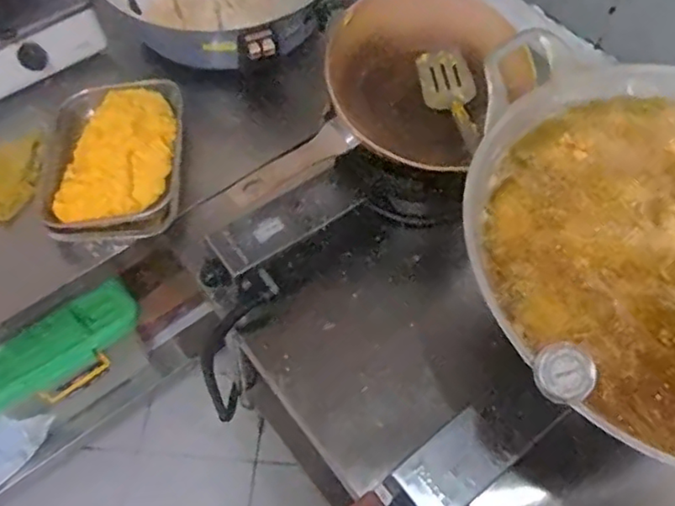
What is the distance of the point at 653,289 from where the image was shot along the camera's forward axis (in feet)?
2.047

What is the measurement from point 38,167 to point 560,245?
2.596 ft

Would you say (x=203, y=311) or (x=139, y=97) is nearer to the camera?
(x=139, y=97)

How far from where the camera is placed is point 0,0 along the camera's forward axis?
0.971 metres

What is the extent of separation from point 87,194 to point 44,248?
11.9cm

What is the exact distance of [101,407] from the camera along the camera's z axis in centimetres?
137.4

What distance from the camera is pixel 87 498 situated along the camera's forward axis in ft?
4.472

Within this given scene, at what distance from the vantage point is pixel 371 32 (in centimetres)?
87.8

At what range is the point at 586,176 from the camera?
0.682m

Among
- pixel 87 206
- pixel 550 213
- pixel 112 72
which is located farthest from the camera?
pixel 112 72

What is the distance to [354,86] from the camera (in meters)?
0.909

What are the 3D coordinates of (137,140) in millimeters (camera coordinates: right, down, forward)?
(-304, -171, 934)

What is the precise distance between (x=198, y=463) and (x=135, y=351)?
0.288m

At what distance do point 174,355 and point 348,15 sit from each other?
915mm

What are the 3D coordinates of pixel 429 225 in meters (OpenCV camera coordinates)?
(0.132, -0.039, 0.860)

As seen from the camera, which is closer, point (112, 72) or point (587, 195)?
point (587, 195)

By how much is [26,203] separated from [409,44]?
64.3 cm

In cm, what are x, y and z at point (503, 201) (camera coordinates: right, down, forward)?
(18.4, -5.7, 66.4)

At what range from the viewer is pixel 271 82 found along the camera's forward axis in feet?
3.619

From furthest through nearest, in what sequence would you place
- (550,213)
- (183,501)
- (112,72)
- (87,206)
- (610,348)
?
(183,501) > (112,72) > (87,206) > (550,213) > (610,348)

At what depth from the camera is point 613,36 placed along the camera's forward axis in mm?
1048

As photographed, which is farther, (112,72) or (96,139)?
(112,72)

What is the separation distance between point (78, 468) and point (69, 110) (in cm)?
84.1
